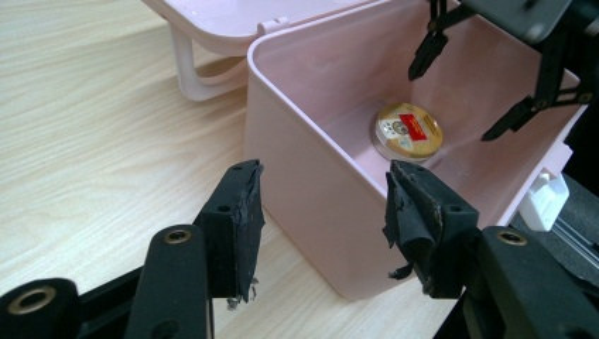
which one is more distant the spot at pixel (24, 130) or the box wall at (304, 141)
The spot at pixel (24, 130).
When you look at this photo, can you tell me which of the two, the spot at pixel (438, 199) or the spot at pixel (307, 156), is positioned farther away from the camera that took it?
The spot at pixel (307, 156).
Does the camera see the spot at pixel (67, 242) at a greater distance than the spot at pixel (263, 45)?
Yes.
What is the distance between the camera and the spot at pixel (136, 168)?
254mm.
